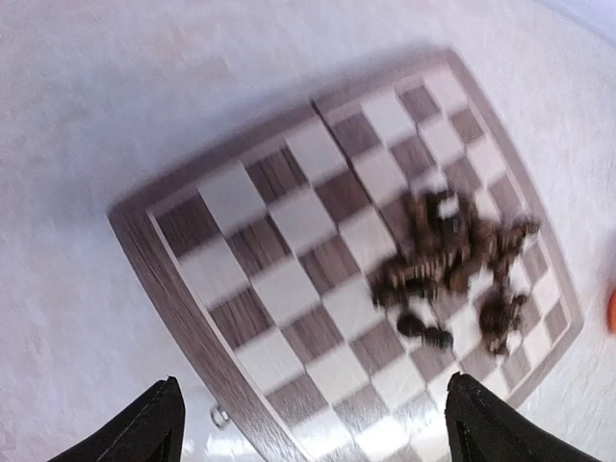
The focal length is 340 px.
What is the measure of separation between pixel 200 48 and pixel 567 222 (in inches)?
14.12

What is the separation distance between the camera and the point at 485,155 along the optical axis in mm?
250

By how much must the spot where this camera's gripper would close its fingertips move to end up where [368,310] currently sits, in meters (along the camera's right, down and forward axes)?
(0.034, -0.003, 0.105)

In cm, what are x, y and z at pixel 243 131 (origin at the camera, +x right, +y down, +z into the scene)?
(-4.1, -6.3, 20.4)

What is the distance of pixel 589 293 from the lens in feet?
0.876

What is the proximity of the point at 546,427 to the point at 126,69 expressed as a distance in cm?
45.7

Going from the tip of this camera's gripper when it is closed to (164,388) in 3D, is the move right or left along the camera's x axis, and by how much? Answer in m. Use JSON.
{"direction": "left", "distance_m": 0.044}

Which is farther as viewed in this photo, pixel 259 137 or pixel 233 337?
pixel 259 137

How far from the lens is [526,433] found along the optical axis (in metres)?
0.056

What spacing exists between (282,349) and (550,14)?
49.5 centimetres

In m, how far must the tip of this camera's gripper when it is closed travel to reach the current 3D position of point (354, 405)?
0.116

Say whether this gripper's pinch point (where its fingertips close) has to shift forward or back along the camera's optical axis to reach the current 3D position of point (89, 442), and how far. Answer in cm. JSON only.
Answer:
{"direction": "back", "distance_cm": 3.8}

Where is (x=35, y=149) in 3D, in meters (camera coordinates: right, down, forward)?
(-0.198, -0.059, 0.185)

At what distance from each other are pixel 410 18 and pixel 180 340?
0.306 metres

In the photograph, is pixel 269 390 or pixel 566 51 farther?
pixel 566 51

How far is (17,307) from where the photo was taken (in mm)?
175

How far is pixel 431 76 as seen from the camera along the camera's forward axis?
0.247 metres

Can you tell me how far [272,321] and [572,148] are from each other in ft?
1.127

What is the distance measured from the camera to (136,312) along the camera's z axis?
0.634 ft

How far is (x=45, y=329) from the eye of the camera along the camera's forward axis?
179 mm

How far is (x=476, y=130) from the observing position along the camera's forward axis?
0.251 metres

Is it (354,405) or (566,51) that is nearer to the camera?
(354,405)

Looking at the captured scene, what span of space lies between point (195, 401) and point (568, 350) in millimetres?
310

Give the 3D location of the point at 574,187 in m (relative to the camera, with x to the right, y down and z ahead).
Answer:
(0.273, -0.046, 0.274)

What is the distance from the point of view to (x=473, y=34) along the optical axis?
264 millimetres
